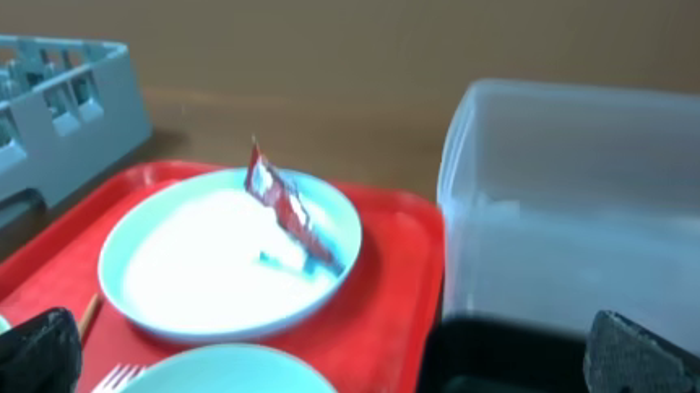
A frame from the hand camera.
- how far to the black tray at x=502, y=385 from the fingertips
A rough figure will do.
- It's 232 mm.
- Euclidean distance, fingertips → the plate at x=187, y=281? A rough figure will do.
- Approximately 294 mm.
